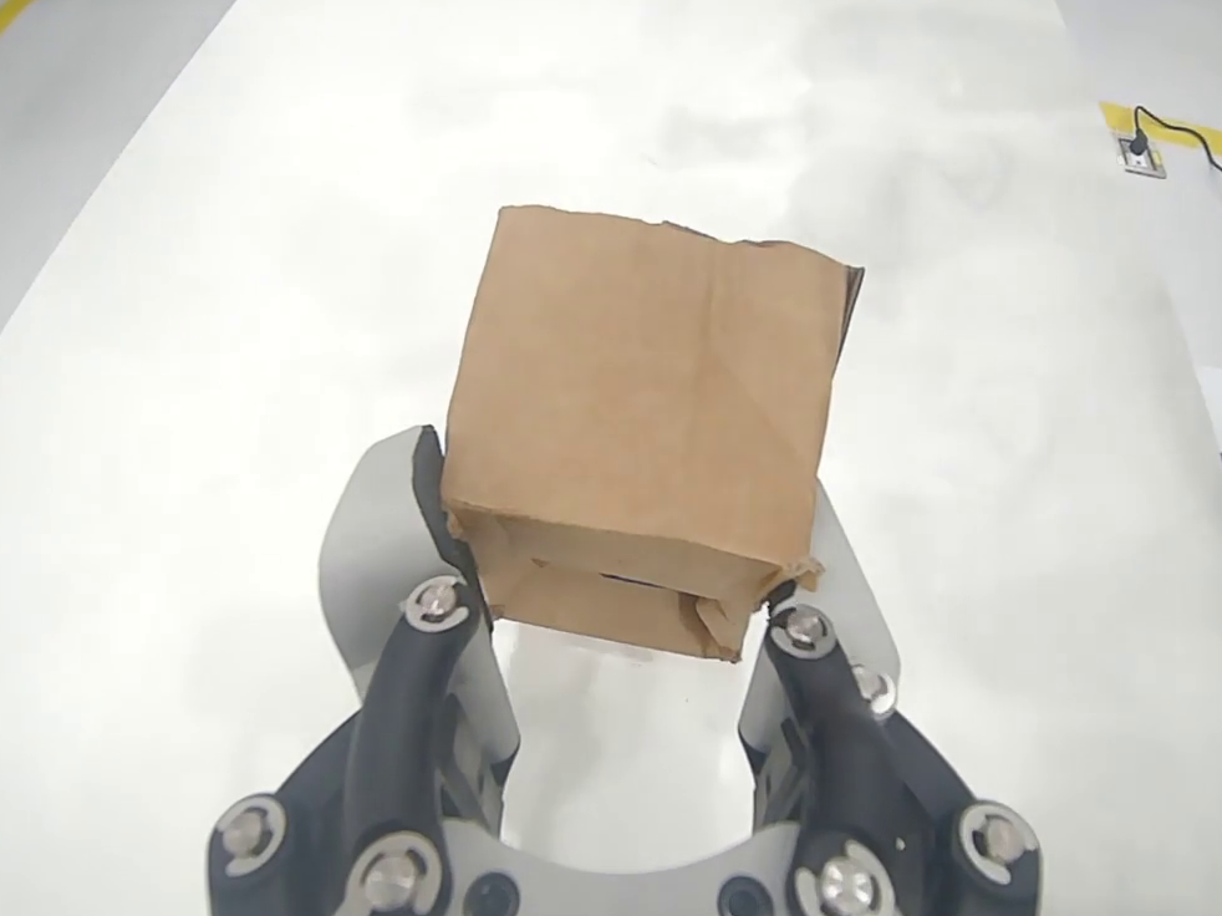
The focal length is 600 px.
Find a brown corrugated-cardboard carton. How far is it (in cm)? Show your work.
Position in the image: (638, 407)
Opposite edges: (451, 404), (818, 460)
Span in pixels = sqrt((818 - 451)^2 + (460 - 404)^2) = 371 px
Real span ≈ 6.9 cm
Distance = focal length * real span / span in pixels = 600 * 6.9 / 371 = 11.2 cm
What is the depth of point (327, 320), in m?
0.274
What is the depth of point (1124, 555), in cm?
25.7
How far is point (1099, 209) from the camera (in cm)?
34.9
